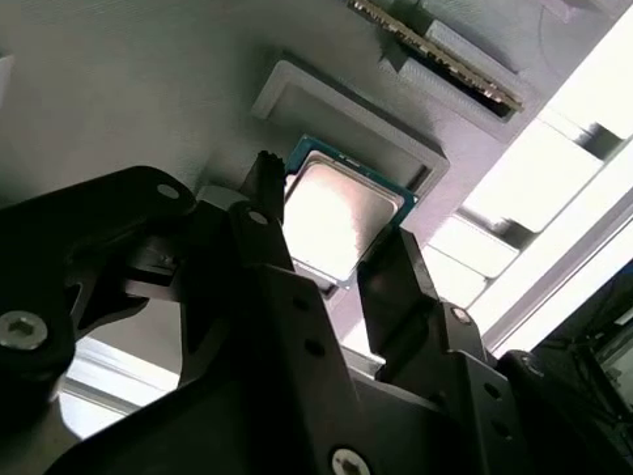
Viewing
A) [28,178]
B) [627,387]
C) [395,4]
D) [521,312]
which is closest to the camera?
[395,4]

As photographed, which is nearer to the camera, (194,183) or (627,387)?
(194,183)

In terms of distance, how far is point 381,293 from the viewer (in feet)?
0.490

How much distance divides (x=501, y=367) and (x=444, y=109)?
7.8cm

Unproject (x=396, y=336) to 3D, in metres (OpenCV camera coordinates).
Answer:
(0.021, 0.026, 0.136)

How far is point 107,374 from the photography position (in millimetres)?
223

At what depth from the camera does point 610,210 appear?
7.22 inches

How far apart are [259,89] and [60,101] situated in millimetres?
61

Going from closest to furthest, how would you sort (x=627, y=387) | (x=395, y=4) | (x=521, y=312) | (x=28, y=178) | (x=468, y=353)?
(x=468, y=353), (x=395, y=4), (x=28, y=178), (x=521, y=312), (x=627, y=387)

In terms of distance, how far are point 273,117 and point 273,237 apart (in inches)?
1.94

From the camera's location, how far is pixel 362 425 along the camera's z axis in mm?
73

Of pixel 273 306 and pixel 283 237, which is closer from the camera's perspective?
pixel 273 306

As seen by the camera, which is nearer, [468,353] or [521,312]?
[468,353]

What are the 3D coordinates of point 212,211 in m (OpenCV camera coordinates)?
(-0.024, -0.006, 0.120)

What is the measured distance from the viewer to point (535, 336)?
0.692 feet

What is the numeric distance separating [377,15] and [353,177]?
4.3cm

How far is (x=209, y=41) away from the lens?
0.478 feet

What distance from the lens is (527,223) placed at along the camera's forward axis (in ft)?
0.610

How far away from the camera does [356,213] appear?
0.493 ft

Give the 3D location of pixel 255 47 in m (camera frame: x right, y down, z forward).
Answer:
(-0.017, -0.054, 0.147)

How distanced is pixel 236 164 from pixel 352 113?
0.136 ft

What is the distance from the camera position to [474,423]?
3.35 inches
